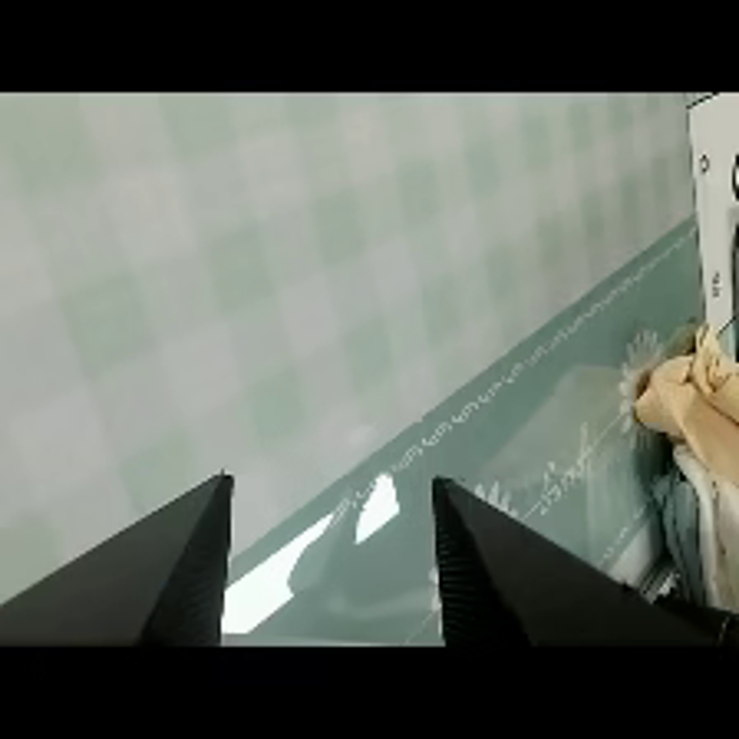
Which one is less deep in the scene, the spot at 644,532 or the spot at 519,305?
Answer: spot at 519,305
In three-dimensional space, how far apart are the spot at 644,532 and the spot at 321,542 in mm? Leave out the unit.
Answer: 470
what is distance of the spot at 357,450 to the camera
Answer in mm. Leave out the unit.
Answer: 473
